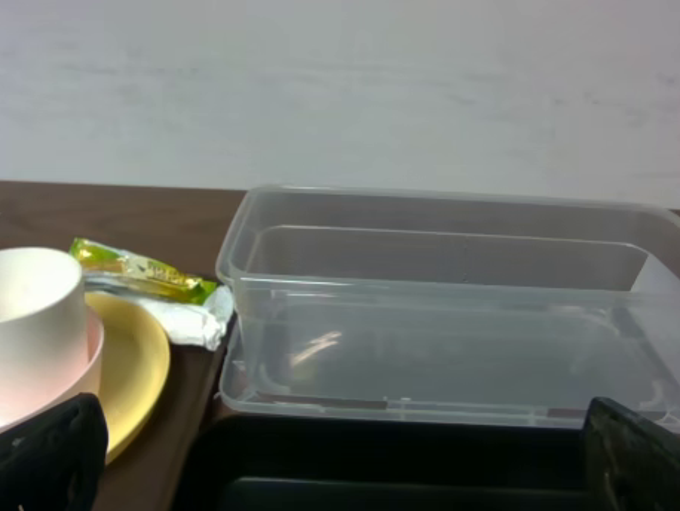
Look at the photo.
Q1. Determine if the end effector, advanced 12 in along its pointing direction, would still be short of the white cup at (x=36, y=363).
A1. No

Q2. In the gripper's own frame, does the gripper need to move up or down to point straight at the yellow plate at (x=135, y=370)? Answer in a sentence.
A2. In the tool frame, the vertical direction toward the yellow plate at (x=135, y=370) is down.

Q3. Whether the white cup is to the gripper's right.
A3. No

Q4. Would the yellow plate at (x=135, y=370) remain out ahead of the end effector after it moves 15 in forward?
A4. No

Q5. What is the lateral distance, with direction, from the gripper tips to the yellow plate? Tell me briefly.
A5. 5.2 in left to line up with the yellow plate.

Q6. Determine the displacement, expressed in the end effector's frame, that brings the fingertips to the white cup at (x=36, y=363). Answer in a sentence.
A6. The TCP reaches the white cup at (x=36, y=363) after a tool-frame translation of 6.2 in left, 3.2 in down and 5.2 in forward.

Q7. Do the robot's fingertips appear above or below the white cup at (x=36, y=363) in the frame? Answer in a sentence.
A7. In the frame, the robot's fingertips are below the white cup at (x=36, y=363).

